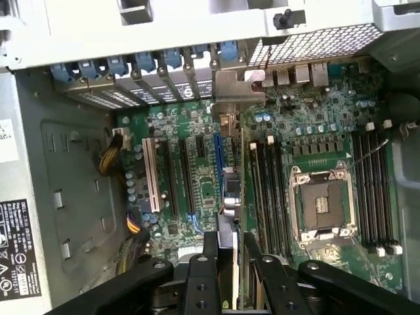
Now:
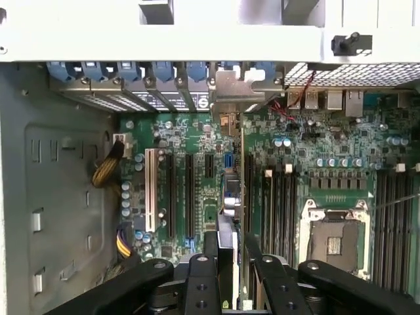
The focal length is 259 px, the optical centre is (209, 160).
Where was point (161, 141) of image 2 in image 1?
[155, 131]
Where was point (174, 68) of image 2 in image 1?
[155, 60]
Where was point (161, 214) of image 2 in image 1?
[163, 196]
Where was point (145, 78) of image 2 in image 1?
[132, 72]
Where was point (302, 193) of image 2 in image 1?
[287, 161]
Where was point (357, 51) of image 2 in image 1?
[295, 25]
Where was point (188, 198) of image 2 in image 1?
[185, 178]
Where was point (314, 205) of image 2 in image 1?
[299, 171]
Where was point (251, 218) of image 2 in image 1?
[244, 190]
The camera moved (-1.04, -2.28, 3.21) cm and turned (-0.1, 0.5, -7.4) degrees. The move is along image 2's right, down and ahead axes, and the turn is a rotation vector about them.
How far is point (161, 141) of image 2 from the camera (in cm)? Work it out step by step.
In image 1: (155, 131)
Lens distortion: small
Corrected for the turn = (155, 131) rotated by (0.1, -0.5, 7.4) degrees = (157, 124)
Parallax in y = 124 - 141 = -17 px
Pixels from centre = 124 - 160 = -36 px
Depth = (focal length * move down - pixels from centre * move ahead) / parallax = (259 * (-2.28) - (-36) * 3.21) / (-17) = (-590.52 - (-115.56)) / (-17) = -474.96 / (-17) = 27.9 cm
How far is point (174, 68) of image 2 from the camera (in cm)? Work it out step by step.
In image 1: (155, 60)
Lens distortion: small
Corrected for the turn = (155, 60) rotated by (0.1, -0.5, 7.4) degrees = (166, 53)
Parallax in y = 53 - 68 = -15 px
Pixels from centre = 53 - 160 = -107 px
Depth = (focal length * move down - pixels from centre * move ahead) / parallax = (259 * (-2.28) - (-107) * 3.21) / (-15) = (-590.52 - (-343.47)) / (-15) = -247.05 / (-15) = 16.5 cm
